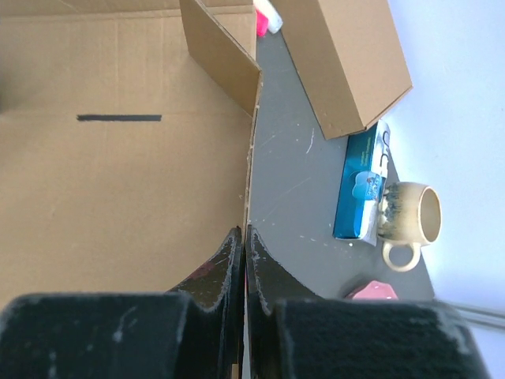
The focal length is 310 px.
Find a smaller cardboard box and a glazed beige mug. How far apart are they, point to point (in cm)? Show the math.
Smaller cardboard box: at (342, 43), depth ~ 38.2 cm
Glazed beige mug: at (409, 223), depth ~ 43.1 cm
Difference across the image ~ 25.3 cm
Depth difference = 43.1 - 38.2 = 4.9 cm
Straight-line distance = sqrt(difference across the image**2 + depth difference**2) = sqrt(25.3**2 + 4.9**2) = 25.8 cm
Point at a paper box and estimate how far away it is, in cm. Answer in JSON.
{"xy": [120, 205], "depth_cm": 18.8}
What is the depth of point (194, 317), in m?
0.035
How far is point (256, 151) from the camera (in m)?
0.361
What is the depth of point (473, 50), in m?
0.444
